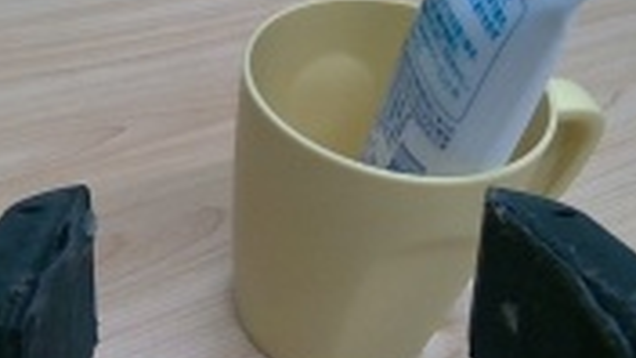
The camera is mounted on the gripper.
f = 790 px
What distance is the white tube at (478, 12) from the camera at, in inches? Close to 7.3 inches.
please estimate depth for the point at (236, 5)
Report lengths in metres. Maybe 0.431 metres.
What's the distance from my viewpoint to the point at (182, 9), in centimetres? I'd say 42.0 centimetres.
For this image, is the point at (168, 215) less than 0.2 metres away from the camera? Nope.
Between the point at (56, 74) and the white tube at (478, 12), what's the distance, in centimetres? I'd say 23.6 centimetres.
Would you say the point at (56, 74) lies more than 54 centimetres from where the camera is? Nope.
